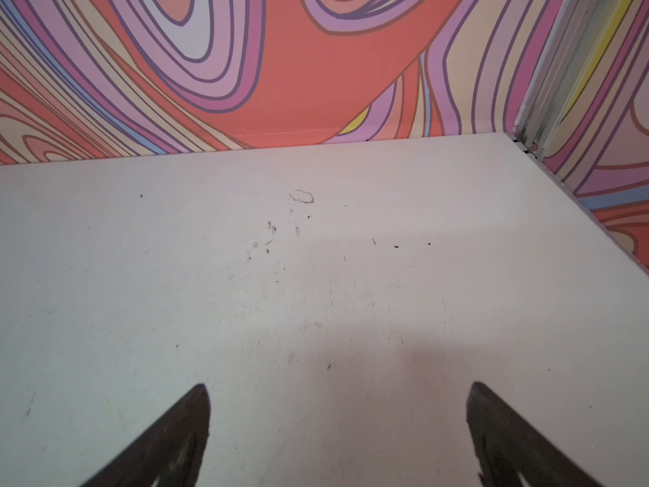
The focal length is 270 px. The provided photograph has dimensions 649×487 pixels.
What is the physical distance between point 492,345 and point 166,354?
22.8 centimetres

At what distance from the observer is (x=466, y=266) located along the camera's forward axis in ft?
0.744

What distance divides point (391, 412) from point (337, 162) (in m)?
0.279

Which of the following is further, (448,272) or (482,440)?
(448,272)

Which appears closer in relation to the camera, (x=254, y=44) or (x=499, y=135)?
(x=254, y=44)

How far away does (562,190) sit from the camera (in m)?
0.283

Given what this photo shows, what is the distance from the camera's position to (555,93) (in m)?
0.355

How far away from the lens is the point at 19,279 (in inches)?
10.35

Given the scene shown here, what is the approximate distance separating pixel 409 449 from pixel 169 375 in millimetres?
159

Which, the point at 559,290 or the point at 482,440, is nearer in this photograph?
the point at 482,440

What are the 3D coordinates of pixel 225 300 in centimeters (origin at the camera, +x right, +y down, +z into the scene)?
(-8.0, 4.3, 22.8)

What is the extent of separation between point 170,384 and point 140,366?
0.029 meters

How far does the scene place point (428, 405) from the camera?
16.0 centimetres

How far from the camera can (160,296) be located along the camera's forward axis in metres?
0.235

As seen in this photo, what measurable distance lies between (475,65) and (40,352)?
52.4 centimetres

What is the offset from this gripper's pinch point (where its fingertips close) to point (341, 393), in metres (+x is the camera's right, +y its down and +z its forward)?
(0.006, 0.037, 0.075)

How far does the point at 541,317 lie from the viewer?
190mm

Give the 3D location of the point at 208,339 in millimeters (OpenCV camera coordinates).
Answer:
(-85, 66, 205)

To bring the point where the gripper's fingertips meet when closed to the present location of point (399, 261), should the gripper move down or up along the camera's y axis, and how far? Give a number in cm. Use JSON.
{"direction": "up", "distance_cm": 3.6}

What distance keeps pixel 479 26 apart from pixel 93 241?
0.494 metres

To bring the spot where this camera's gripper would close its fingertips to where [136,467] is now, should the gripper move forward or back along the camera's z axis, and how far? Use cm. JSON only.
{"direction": "back", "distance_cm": 3.0}

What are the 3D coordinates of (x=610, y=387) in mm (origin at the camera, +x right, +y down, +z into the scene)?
(173, 81, 156)

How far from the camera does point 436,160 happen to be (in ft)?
1.127

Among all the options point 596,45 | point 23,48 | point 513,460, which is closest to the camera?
point 513,460

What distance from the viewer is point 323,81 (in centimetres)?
37.2

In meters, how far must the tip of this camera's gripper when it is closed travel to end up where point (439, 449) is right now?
0.094

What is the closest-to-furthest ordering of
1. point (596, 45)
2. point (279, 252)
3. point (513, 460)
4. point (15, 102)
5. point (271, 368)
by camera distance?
point (513, 460), point (271, 368), point (279, 252), point (596, 45), point (15, 102)
